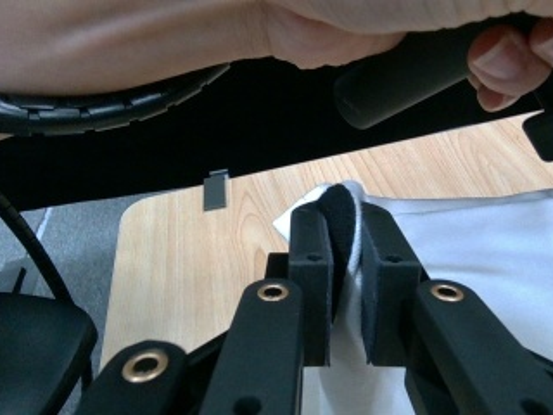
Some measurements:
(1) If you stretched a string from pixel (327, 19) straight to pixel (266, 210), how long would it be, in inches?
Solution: 10.3 inches
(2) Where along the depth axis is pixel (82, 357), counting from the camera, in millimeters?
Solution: 272 millimeters
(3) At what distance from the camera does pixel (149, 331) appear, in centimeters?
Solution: 27.8 centimeters
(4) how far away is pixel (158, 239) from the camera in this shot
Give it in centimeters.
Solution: 34.1 centimeters
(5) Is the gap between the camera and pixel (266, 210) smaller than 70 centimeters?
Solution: yes
